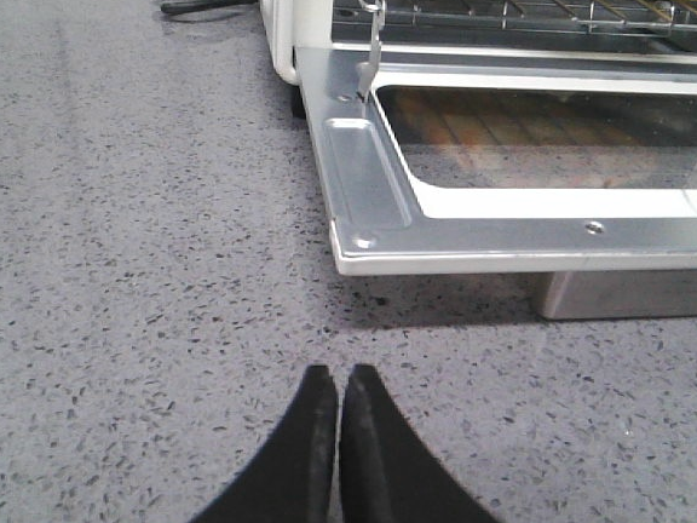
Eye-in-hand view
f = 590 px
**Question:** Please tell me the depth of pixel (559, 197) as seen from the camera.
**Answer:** 204mm

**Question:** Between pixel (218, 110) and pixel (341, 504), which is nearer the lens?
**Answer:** pixel (341, 504)

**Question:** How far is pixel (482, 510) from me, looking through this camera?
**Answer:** 70mm

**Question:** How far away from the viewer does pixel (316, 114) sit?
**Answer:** 233mm

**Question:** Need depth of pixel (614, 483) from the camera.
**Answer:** 157mm

